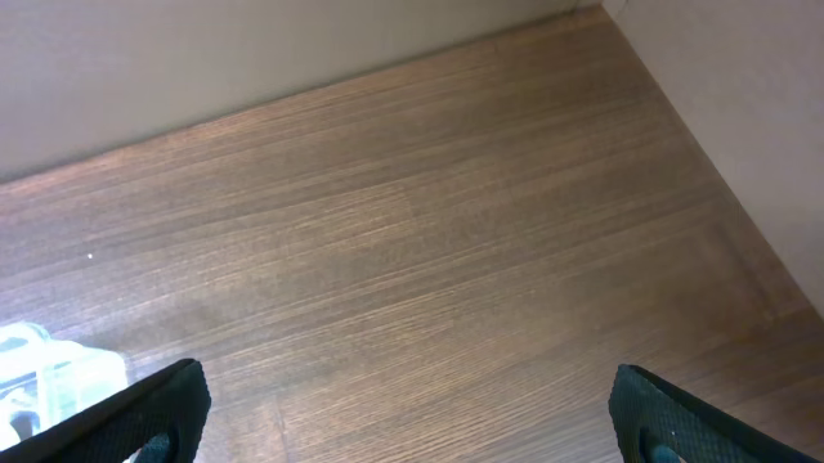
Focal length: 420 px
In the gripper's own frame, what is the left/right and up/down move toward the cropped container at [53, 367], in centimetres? left 30.1 / down 18.0
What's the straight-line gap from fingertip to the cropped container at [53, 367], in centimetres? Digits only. 40.1
